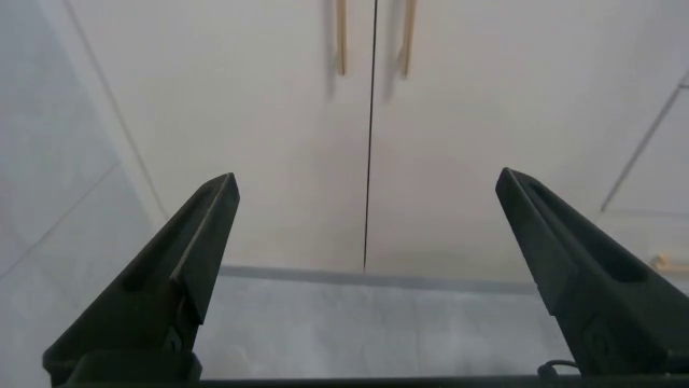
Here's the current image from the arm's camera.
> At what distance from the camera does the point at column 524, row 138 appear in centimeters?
52.5cm.
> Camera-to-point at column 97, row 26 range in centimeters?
46.4cm.
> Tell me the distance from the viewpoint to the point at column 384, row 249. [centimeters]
72.7cm.
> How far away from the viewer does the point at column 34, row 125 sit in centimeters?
45.5cm.
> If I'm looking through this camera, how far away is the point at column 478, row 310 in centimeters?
83.2cm.
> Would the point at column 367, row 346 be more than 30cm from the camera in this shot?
Yep.
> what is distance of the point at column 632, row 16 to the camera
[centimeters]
40.7cm.
